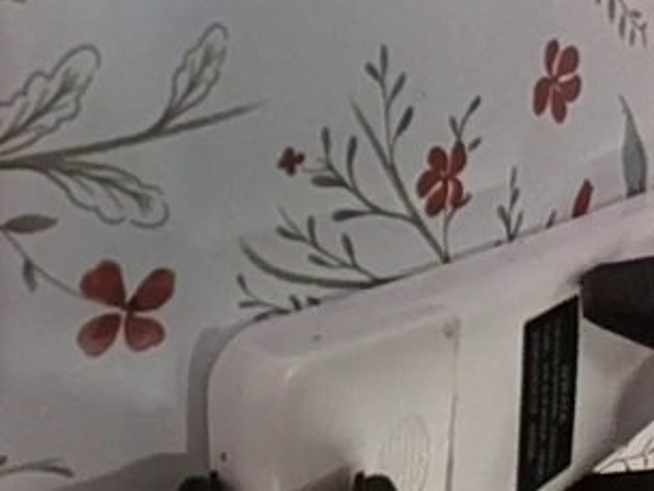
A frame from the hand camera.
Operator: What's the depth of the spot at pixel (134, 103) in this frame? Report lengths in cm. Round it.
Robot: 8 cm
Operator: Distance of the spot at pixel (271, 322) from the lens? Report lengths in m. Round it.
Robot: 0.10 m
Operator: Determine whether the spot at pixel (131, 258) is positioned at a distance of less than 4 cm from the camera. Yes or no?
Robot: no
